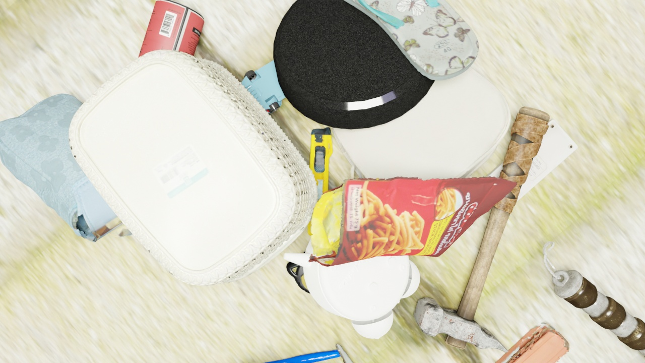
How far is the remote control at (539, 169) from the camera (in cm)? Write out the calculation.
Edges: (491, 176), (555, 120)
Physical size parallel to the image plane ≈ 11.2 cm
Size in the image = √((555 - 491)² + (176 - 120)²) = 85 px
Focal length ≈ 460 px
Distance = focal length · physical size / size in the image = 460 · 11.2 / 85 = 60.6 cm
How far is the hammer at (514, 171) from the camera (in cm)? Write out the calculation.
Edges: (521, 107), (459, 348)
Physical size parallel to the image plane ≈ 31.7 cm
Size in the image = √((521 - 459)² + (348 - 107)²) = 249 px
Distance = focal length · physical size / size in the image = 460 · 31.7 / 249 = 58.6 cm
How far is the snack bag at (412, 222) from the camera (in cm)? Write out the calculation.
Edges: (313, 209), (510, 192)
Physical size parallel to the image plane ≈ 21.4 cm
Size in the image = √((510 - 313)² + (209 - 192)²) = 198 px
Distance = focal length · physical size / size in the image = 460 · 21.4 / 198 = 49.7 cm
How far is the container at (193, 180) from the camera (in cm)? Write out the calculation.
Edges: (118, 72), (270, 261)
Physical size parallel to the image plane ≈ 24.7 cm
Size in the image = √((270 - 118)² + (261 - 72)²) = 243 px
Distance = focal length · physical size / size in the image = 460 · 24.7 / 243 = 46.8 cm
